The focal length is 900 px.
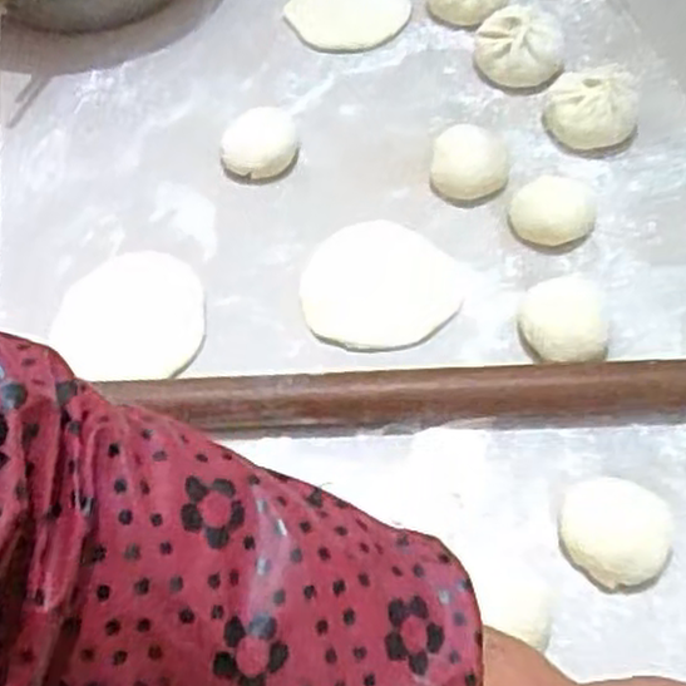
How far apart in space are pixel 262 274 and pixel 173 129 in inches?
6.28

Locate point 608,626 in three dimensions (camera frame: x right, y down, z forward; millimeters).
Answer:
(133, 141, 481)

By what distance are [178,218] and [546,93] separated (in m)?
0.286

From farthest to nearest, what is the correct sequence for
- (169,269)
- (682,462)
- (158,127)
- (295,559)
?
(158,127) > (169,269) > (682,462) > (295,559)

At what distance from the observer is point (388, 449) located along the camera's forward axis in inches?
20.67

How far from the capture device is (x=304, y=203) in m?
0.632

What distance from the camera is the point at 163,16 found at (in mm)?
747

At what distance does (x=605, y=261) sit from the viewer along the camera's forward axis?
0.597 metres

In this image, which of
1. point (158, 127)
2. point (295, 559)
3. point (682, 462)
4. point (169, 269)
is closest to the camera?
point (295, 559)

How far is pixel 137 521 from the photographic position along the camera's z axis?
0.269 metres

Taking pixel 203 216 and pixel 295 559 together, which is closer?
pixel 295 559

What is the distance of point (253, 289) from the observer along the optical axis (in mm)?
587

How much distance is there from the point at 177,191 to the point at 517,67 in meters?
0.270

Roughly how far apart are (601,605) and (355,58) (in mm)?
446

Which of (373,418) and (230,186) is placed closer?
(373,418)

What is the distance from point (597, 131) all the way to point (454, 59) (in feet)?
0.439

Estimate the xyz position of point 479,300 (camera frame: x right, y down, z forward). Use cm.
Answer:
(8.7, -2.8, 58.8)

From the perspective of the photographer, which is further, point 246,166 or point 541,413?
point 246,166

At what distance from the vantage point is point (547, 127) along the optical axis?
65.1 centimetres

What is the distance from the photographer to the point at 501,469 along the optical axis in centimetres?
52.5

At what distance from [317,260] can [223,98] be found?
172 millimetres

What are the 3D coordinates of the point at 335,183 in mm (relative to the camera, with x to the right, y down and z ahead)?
(-6, -115, 642)

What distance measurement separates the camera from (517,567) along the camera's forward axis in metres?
0.494
